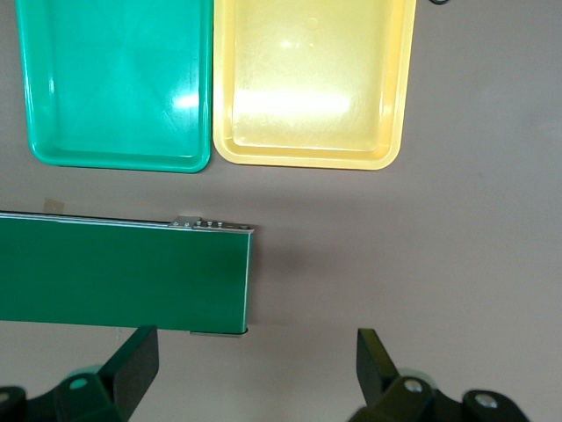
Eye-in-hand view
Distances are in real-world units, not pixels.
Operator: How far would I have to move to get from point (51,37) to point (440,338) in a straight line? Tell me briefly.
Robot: distance from point (51,37) to point (440,338) is roughly 0.754 m
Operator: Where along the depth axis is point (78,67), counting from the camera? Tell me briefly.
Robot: The depth of point (78,67) is 0.476 m.
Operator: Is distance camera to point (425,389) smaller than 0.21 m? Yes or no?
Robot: Yes.
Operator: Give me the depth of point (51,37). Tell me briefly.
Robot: From the lens, point (51,37) is about 0.467 m away.
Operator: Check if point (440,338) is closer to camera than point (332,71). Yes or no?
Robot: No.
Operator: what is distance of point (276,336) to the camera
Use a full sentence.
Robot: From where the picture was taken, point (276,336) is about 0.568 m away.
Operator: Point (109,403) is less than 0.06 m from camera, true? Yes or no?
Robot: No.
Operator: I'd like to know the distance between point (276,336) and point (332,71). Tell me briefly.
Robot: The straight-line distance between point (276,336) and point (332,71) is 0.425 m.
